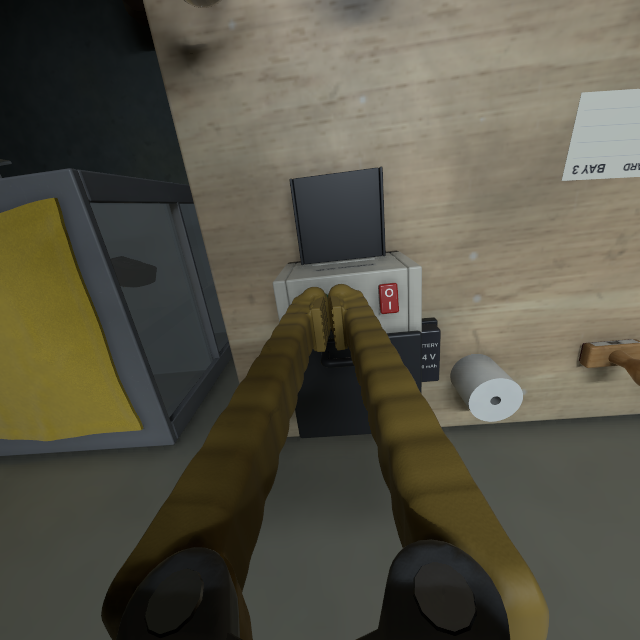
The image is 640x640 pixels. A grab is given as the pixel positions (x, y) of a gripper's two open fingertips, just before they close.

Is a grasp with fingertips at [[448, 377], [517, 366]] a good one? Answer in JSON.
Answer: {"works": true}

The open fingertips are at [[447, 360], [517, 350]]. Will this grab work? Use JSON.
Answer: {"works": false, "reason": "slips"}

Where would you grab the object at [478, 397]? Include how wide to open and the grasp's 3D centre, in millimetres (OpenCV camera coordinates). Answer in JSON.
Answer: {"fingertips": [[454, 403], [512, 365]], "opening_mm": 82, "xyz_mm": [203, 81, 368]}

